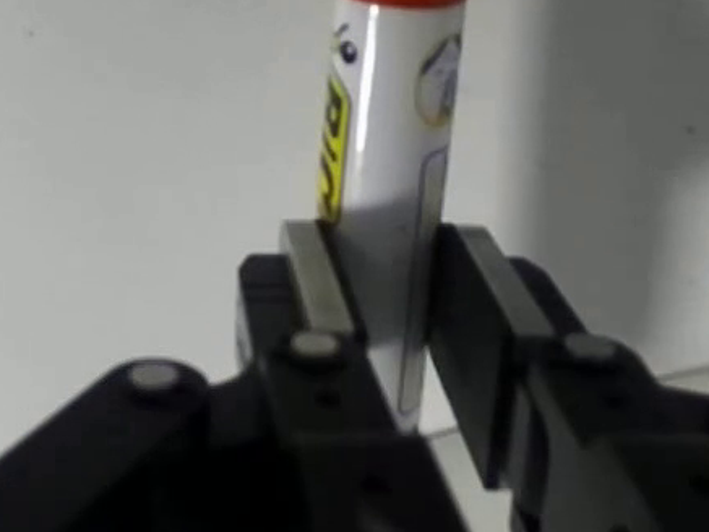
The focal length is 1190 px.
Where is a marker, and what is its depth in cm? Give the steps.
Position in the image: (398, 20)
Opposite edges: (333, 50), (459, 63)
Apparent size = sqrt((459 - 333)^2 + (63 - 50)^2) = 127 px
Physical size: about 1.6 cm
Depth = focal length * physical size / apparent size = 1190 * 1.6 / 127 = 15.0 cm
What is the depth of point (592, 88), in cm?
20.1
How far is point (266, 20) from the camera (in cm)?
20.2
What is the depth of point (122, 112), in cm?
21.4
